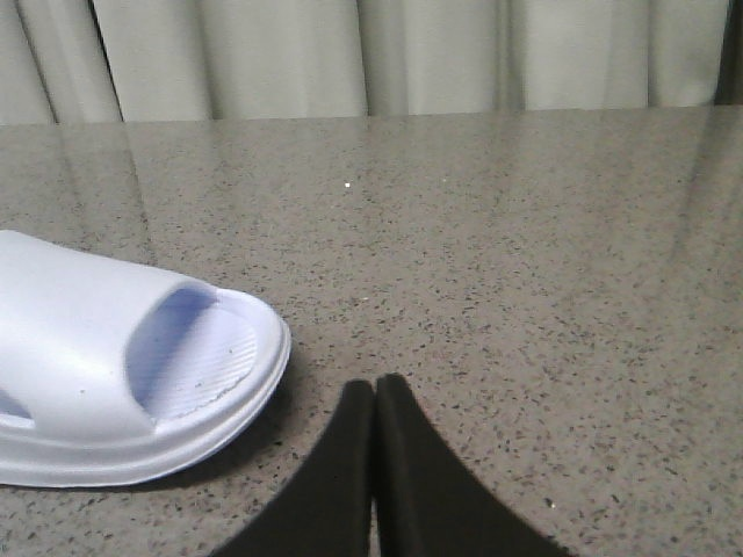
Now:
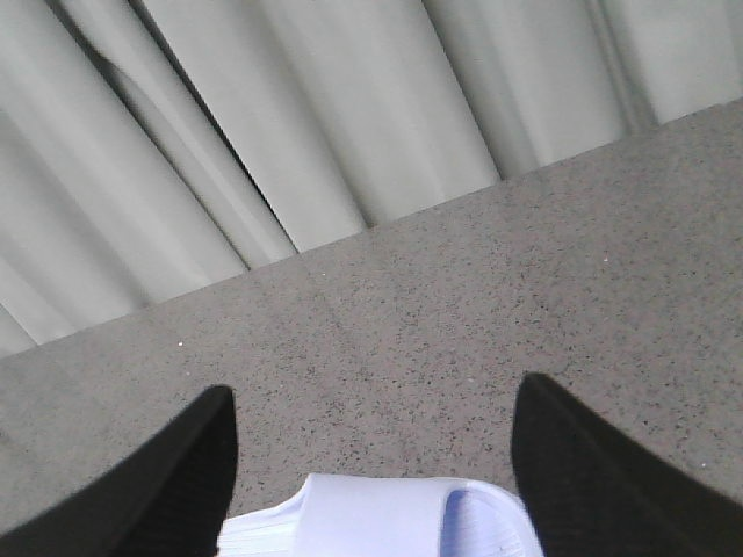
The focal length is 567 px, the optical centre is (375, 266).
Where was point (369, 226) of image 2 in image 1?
[215, 118]
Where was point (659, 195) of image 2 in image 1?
[510, 150]
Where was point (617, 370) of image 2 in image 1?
[424, 252]
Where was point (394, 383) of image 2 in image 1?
[177, 228]
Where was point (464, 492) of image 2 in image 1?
[213, 301]
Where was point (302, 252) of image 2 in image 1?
[127, 121]
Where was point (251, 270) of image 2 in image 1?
[58, 123]
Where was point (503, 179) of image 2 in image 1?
[370, 115]
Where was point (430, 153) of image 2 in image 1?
[304, 55]
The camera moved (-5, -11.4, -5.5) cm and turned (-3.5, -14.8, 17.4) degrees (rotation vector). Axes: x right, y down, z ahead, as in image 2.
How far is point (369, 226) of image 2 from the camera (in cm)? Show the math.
Match in image 1: (215, 118)
Lens distortion: small
Without the rotation = (215, 118) rotated by (3.5, 14.8, -17.4) degrees = (322, 120)
Parallax in y = 120 − 226 = -106 px
Pixels from centre = 120 − 266 = -146 px
Depth = (focal length × move down − pixels from centre × move ahead) / parallax = (567 × (-11.4) − (-146) × (-5.5)) / (-106) = (-6463.8 − 803) / (-106) = -7266.8 / (-106) = 68.6 cm
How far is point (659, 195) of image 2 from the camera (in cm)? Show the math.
Match in image 1: (510, 150)
Lens distortion: small
Without the rotation = (510, 150) rotated by (3.5, 14.8, -17.4) degrees = (627, 38)
Parallax in y = 38 − 195 = -157 px
Pixels from centre = 38 − 266 = -228 px
Depth = (focal length × move down − pixels from centre × move ahead) / parallax = (567 × (-11.4) − (-228) × (-5.5)) / (-157) = (-6463.8 − 1254) / (-157) = -7717.8 / (-157) = 49.2 cm
